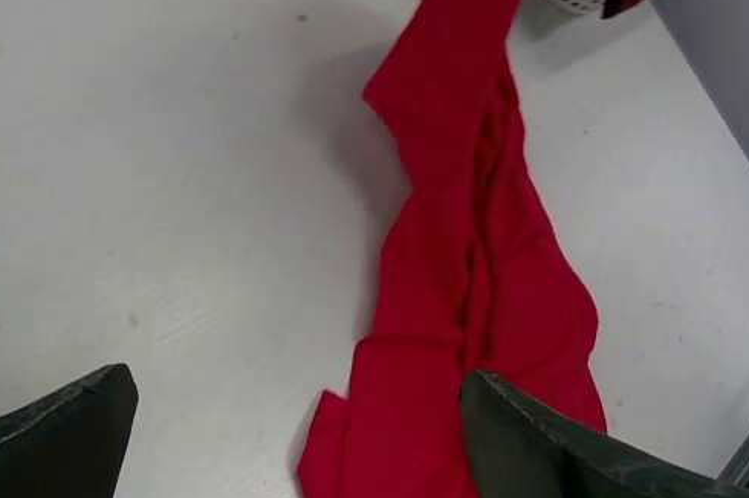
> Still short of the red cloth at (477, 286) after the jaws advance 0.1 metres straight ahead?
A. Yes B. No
A. Yes
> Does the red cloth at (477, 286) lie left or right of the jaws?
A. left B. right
B. right
